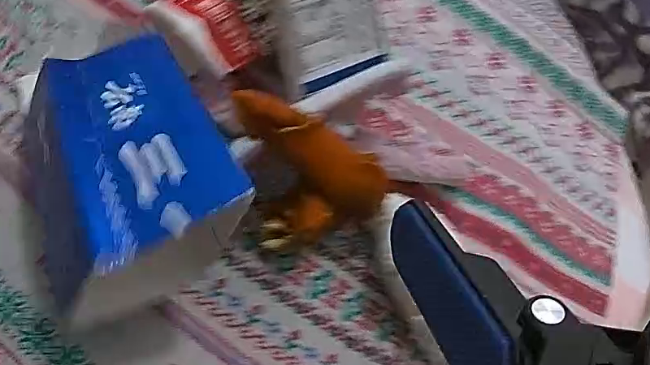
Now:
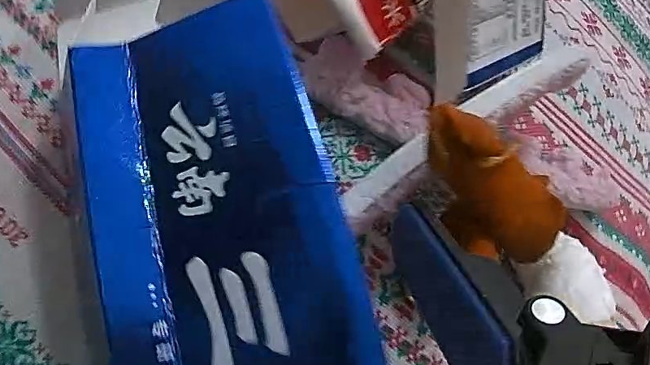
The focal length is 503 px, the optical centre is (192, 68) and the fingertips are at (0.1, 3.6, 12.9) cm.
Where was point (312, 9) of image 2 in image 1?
[183, 52]
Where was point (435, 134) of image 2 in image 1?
[239, 112]
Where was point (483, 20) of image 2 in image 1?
[309, 43]
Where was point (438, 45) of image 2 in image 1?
[283, 66]
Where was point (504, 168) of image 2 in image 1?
[304, 137]
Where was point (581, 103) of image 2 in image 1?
[444, 102]
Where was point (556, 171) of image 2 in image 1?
[397, 152]
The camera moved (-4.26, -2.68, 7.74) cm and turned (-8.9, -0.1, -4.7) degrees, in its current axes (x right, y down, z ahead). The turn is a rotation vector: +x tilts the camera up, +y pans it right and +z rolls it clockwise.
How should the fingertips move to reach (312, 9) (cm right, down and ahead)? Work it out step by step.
In image 1: (183, 52)
Lens distortion: small
Without the rotation = (183, 52) rotated by (8.9, 0.1, 4.7) degrees = (188, -28)
Disparity in x = 188 − 312 = -124 px
Pixels from centre = 188 − 192 = -4 px
Depth = (focal length × move right − pixels from centre × move ahead) / disparity = (503 × (-4.26) − (-4) × 7.74) / (-124) = (-2142.78 − (-30.96)) / (-124) = -2111.82 / (-124) = 17.0 cm
Right of the camera ≈ 4.2 cm
Down from the camera ≈ -2.1 cm
From the fingertips = (right, down, depth) − fingertips = (4.2, -2.1, 17.0) − (0.1, 3.6, 12.9) = (4.1, -5.7, 4.1) cm
If I closed now, would that point be between the fingertips? no
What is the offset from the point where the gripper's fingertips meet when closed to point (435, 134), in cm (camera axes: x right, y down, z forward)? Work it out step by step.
In image 1: (239, 112)
Lens distortion: too large to triangulate
Depth by eye ≈ 11.6 cm
Right of the camera ≈ 6.2 cm
Down from the camera ≈ 1.7 cm
From the fingertips = (right, down, depth) − fingertips = (6.2, 1.7, 11.6) − (0.1, 3.6, 12.9) = (6.1, -1.9, -1.3) cm
If I closed now, would that point be between the fingertips? no
